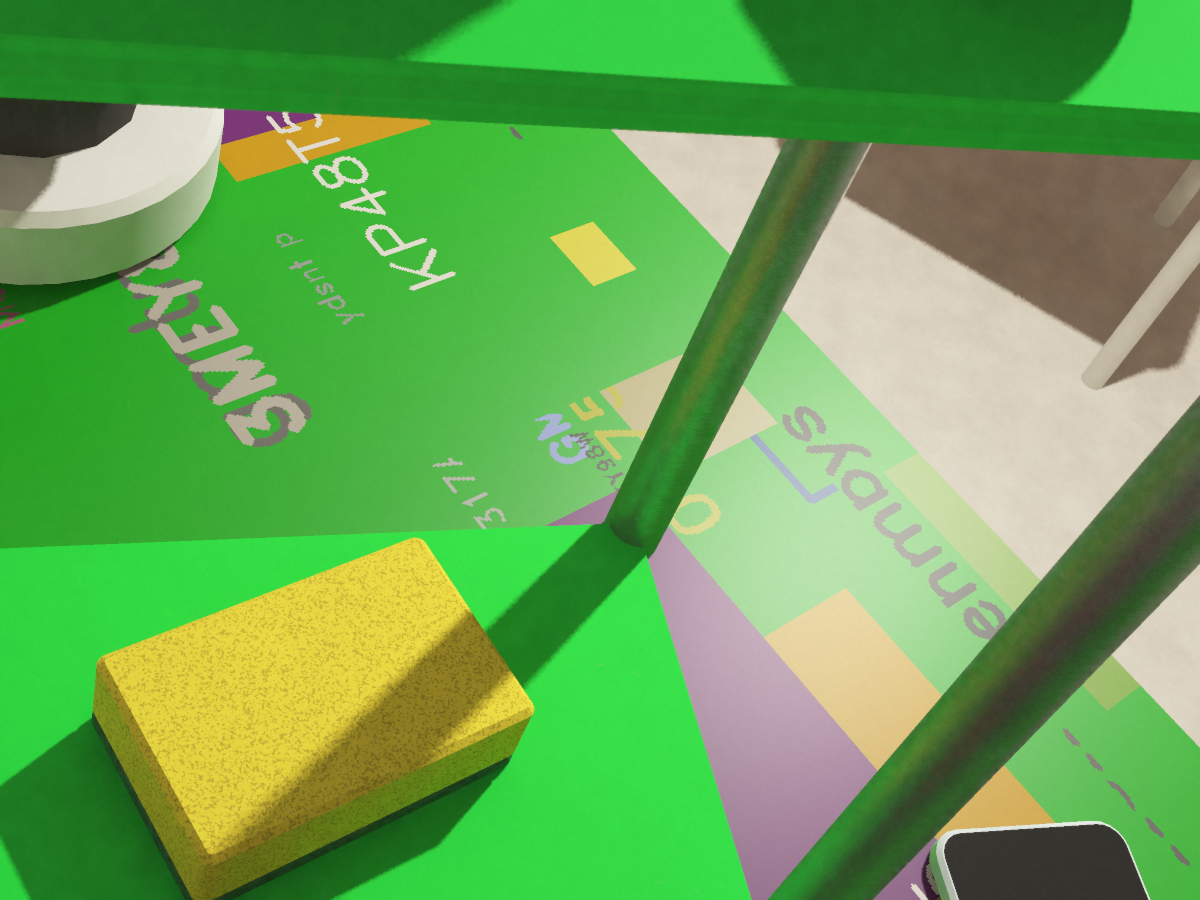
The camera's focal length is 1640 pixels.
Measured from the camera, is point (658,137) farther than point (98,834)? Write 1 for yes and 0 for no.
1
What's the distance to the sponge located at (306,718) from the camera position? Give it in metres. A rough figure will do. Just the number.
0.45
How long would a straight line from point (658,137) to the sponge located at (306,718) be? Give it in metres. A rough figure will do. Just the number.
1.65
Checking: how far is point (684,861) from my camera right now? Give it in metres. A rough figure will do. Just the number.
0.49
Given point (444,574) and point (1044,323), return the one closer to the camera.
point (444,574)
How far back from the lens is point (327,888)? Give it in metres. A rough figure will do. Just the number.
0.46
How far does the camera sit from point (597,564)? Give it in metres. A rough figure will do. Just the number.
0.55
